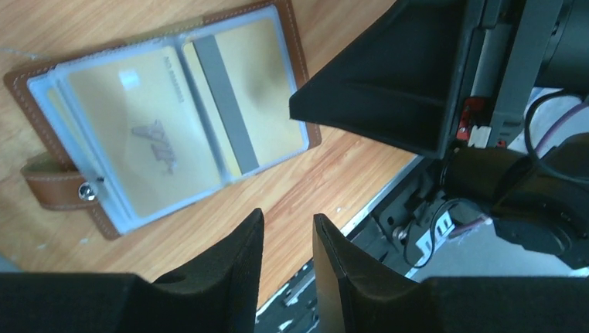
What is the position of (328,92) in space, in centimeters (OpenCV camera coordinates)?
(1.7, -3.6, 16.5)

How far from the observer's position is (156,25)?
0.18m

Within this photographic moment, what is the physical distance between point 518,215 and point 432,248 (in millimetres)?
140

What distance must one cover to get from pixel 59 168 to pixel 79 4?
0.281 ft

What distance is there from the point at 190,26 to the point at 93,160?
9.0cm

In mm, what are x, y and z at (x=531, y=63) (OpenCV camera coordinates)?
(80, -35, 114)

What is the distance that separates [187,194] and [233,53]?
8.8 centimetres

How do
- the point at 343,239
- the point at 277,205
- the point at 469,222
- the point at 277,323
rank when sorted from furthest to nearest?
the point at 469,222, the point at 277,323, the point at 277,205, the point at 343,239

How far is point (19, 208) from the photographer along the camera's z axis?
17.7 centimetres

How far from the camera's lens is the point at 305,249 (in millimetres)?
285

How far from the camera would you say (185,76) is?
0.18 meters

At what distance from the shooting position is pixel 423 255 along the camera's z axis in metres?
0.36

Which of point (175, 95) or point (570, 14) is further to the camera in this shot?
point (175, 95)

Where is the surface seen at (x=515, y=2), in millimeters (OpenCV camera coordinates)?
(74, -55, 113)

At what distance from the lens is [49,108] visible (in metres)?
0.16

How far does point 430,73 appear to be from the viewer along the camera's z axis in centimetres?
13.9

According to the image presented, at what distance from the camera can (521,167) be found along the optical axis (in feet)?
0.88

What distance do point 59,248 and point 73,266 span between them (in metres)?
0.02

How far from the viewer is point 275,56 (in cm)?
20.5

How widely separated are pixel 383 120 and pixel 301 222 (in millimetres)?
136

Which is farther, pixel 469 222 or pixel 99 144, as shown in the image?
pixel 469 222

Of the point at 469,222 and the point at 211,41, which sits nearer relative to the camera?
the point at 211,41

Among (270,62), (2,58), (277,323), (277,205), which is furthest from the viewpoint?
(277,323)
